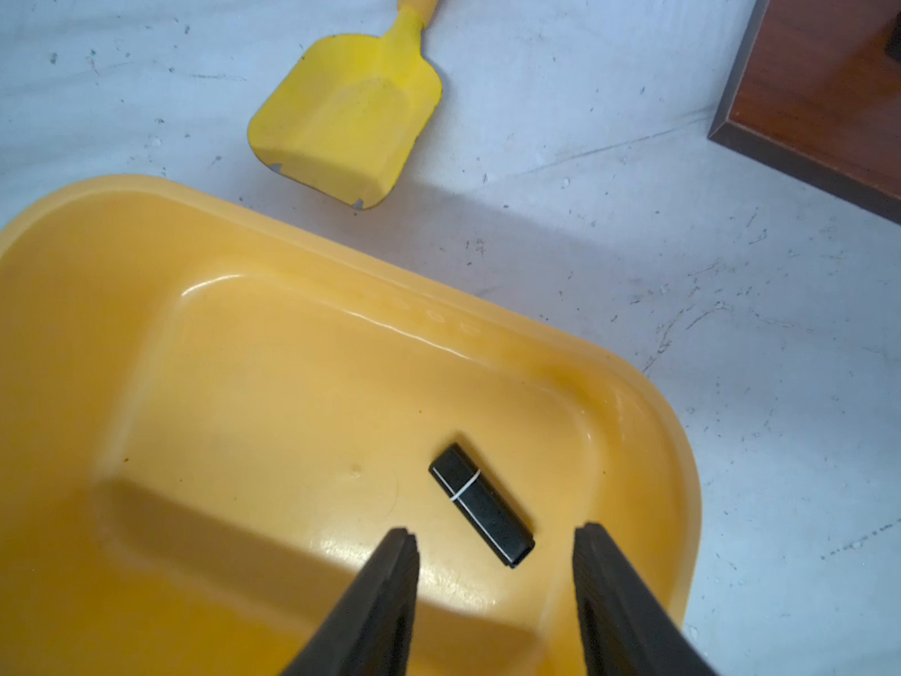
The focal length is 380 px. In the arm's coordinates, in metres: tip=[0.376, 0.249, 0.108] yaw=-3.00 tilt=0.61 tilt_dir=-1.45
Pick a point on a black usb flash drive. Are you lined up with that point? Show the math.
Black usb flash drive: pixel (481, 505)
Spot straight below the gripper: (493, 474)
Error right in the picture ≈ -0.006 m
Error up in the picture ≈ -0.011 m
Picture right, in the arm's axes = (cos(yaw), sin(yaw)) = (cos(-3.00), sin(-3.00)) = (-0.990, -0.141)
Picture up, in the arm's axes = (-sin(yaw), cos(yaw)) = (0.141, -0.990)
Move = error right × picture right + error up × picture up = -0.006 × (-0.990, -0.141) + (-0.011) × (0.141, -0.990) = (0.004, 0.012) m
Target = tip + move = (0.376, 0.249) + (0.004, 0.012) = (0.380, 0.261) m
Length of the move = √(0.004² + 0.012²) = 0.013 m
Lined up (within 0.02 m)? 0.013 < 0.02, so yes
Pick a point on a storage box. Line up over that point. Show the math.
Storage box: pixel (76, 327)
Spot straight below the gripper: (493, 474)
Error right in the picture ≈ -0.172 m
Error up in the picture ≈ 0.058 m
Picture right, in the arm's axes = (cos(yaw), sin(yaw)) = (cos(-3.00), sin(-3.00)) = (-0.990, -0.141)
Picture up, in the arm's axes = (-sin(yaw), cos(yaw)) = (0.141, -0.990)
Move = error right × picture right + error up × picture up = -0.172 × (-0.990, -0.141) + 0.058 × (0.141, -0.990) = (0.178, -0.033) m
Target = tip + move = (0.376, 0.249) + (0.178, -0.033) = (0.554, 0.216) m
Length of the move = √(0.178² + (-0.033)²) = 0.181 m
Already lined up (within 0.02 m)? 0.181 ≥ 0.02, so no
